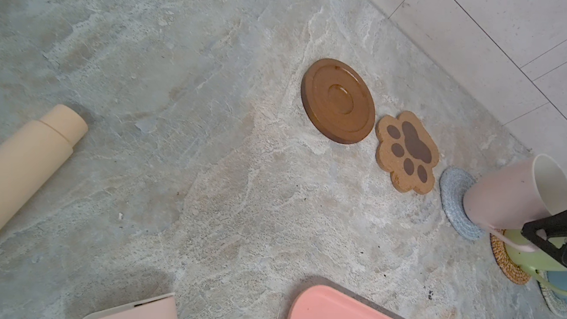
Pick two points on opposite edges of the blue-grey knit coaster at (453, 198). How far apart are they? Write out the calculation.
Actual size ≈ 10.6 cm
Edges: (455, 167), (465, 238)
Size in pixels = √((465 − 455)² + (238 − 167)²) = 72 px
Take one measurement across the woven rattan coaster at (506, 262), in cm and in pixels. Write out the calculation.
Actual size ≈ 9.0 cm
Edges: (490, 240), (524, 284)
Size in pixels = √((524 − 490)² + (284 − 240)²) = 56 px
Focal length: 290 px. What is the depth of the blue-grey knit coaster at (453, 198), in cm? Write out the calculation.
Distance from the camera = focal length × actual size ÷ size in pixels = 290 × 10.6 ÷ 72 = 42.7 cm
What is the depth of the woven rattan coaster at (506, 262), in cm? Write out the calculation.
Distance from the camera = focal length × actual size ÷ size in pixels = 290 × 9.0 ÷ 56 = 46.6 cm
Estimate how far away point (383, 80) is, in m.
0.441
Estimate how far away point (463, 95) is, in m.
0.548
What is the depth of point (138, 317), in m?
0.191
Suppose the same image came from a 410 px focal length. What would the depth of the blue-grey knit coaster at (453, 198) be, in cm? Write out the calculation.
Distance from the camera = focal length × actual size ÷ size in pixels = 410 × 10.6 ÷ 72 = 60.4 cm
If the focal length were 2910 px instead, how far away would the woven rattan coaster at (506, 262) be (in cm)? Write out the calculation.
Distance from the camera = focal length × actual size ÷ size in pixels = 2910 × 9.0 ÷ 56 = 467.7 cm
